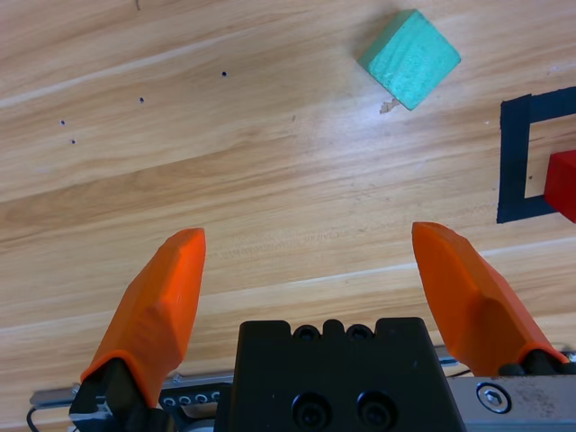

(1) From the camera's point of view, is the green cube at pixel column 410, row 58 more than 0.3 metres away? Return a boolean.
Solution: false
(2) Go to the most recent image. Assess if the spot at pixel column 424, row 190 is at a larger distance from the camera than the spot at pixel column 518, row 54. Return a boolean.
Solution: true
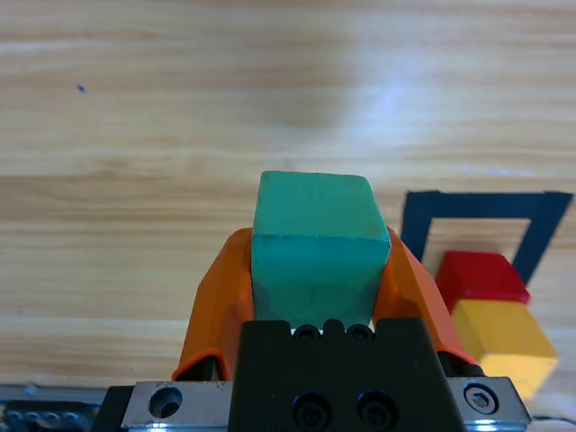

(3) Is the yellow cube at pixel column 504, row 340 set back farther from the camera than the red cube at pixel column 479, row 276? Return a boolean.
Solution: false
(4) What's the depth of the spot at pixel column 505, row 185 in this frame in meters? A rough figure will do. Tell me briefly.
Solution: Maybe 0.21 metres.
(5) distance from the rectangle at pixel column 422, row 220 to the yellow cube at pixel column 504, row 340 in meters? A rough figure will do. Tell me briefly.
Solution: Just about 0.08 metres.
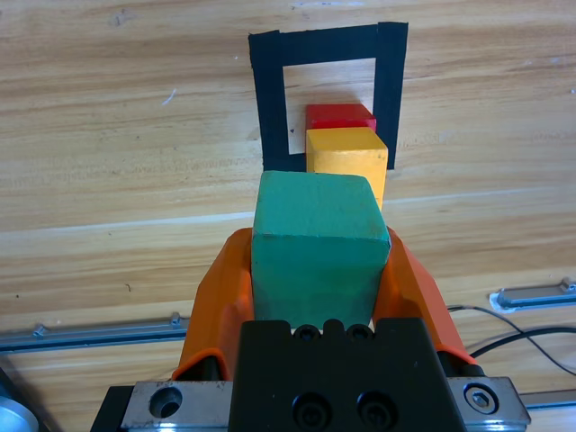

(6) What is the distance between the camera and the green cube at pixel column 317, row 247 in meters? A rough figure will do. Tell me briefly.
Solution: Depth: 0.11 metres.
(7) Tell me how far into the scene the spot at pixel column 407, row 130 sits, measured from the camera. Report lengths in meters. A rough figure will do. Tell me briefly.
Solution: Roughly 0.26 metres from the viewpoint.
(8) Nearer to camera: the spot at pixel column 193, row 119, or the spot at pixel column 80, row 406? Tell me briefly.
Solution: Going with the spot at pixel column 193, row 119.
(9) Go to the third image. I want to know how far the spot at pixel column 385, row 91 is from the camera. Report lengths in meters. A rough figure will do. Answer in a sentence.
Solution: Its depth is about 0.25 metres.
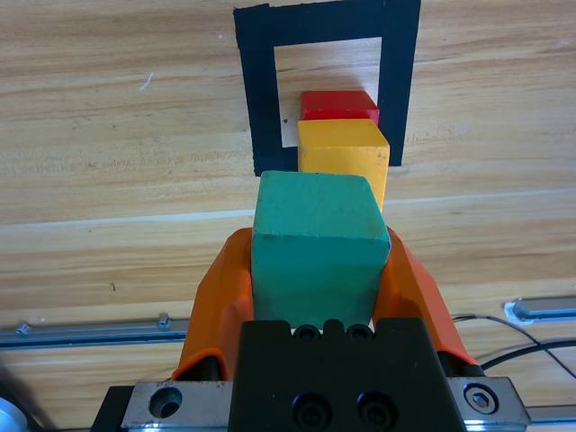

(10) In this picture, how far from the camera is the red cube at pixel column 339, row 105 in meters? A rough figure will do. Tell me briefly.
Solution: Roughly 0.19 metres.
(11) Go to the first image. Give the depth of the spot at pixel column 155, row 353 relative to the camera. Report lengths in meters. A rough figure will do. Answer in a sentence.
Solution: The depth is 0.09 metres.
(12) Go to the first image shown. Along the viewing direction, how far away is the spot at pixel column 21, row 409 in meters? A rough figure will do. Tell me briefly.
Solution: 0.47 metres, roughly.
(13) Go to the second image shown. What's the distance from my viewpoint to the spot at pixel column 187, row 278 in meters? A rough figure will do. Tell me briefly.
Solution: 0.27 metres, roughly.
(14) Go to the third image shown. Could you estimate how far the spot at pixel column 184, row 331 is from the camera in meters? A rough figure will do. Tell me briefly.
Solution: Depth: 0.34 metres.
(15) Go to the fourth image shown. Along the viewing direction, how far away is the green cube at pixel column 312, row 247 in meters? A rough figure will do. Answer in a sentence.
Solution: The green cube at pixel column 312, row 247 sits about 0.11 metres away.
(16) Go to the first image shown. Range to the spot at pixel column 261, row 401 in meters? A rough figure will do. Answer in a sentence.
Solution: It's 0.06 metres away.
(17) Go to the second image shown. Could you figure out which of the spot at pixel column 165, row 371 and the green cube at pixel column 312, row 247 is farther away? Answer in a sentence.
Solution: The spot at pixel column 165, row 371 is the farther one.
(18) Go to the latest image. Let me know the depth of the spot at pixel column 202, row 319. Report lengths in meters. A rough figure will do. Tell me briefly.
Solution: Looks like 0.09 metres.
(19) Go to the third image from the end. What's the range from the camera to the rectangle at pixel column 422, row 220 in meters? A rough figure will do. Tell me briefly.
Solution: Depth: 0.23 metres.
